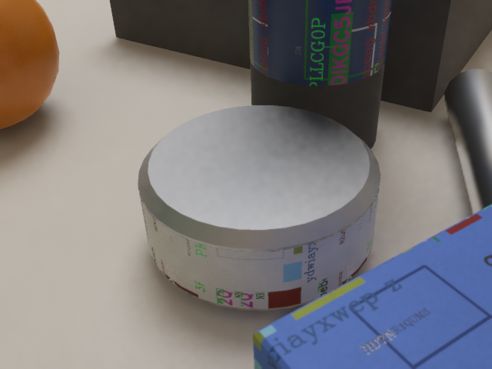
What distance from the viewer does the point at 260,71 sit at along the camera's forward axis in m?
0.245

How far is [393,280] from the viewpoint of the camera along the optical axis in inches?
4.00

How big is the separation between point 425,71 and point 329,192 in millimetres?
129

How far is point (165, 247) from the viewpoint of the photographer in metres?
0.188

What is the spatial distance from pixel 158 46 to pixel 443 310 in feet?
1.015

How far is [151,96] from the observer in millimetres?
318

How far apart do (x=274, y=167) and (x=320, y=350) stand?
0.111m

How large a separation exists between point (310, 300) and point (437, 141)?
0.123 metres

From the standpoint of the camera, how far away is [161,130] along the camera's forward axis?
288 mm

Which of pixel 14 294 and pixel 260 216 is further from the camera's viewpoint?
pixel 14 294

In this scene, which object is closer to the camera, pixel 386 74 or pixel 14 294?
pixel 14 294

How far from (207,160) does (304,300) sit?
0.058 m

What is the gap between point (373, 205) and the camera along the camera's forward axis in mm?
189

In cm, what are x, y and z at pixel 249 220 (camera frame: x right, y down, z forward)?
(0.1, 1.1, 17.5)

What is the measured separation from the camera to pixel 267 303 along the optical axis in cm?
18.4

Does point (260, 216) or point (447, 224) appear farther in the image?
point (447, 224)

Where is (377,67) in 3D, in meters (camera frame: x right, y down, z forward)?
(0.055, -0.049, 0.240)

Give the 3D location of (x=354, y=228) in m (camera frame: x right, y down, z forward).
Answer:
(0.034, 0.014, 0.181)

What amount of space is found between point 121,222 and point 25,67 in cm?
9.0

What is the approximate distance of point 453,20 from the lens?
0.273 m

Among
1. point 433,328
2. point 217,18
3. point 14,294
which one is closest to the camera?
point 433,328

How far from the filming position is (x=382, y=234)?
0.720ft

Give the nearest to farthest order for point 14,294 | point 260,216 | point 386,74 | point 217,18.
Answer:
point 260,216
point 14,294
point 386,74
point 217,18
